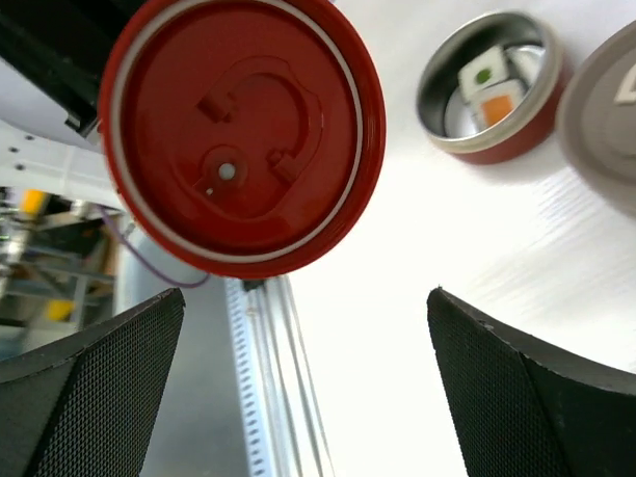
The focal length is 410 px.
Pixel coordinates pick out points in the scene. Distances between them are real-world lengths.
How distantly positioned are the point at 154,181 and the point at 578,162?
0.774 ft

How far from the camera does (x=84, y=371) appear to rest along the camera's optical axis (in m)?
0.085

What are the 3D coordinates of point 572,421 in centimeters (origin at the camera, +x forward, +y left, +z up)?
(7.0, -4.4, -3.2)

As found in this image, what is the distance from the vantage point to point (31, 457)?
6.9cm

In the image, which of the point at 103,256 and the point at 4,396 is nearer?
the point at 4,396

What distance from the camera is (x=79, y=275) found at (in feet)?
11.235

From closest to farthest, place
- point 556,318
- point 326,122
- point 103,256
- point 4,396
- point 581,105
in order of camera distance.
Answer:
point 4,396 < point 326,122 < point 581,105 < point 556,318 < point 103,256

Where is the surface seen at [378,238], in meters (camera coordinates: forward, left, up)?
(0.426, -0.063, 0.000)

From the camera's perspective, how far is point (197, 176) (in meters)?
0.158

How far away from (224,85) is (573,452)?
0.149 metres

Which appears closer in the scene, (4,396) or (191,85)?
(4,396)

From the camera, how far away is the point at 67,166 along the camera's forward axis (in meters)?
0.443

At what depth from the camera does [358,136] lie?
0.175 meters

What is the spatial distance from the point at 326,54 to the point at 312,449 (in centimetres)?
38.7

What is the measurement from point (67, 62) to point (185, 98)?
1.91 inches

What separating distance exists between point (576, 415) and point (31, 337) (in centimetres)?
474.3

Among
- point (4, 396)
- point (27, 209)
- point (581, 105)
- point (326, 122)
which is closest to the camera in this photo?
point (4, 396)

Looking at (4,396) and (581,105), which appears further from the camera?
(581,105)

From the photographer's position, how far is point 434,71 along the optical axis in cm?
36.8

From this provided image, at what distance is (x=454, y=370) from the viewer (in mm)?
125

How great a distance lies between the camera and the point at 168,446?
0.633m

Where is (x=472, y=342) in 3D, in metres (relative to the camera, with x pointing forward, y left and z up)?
(0.112, -0.042, -0.029)

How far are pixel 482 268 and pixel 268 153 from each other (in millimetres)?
235
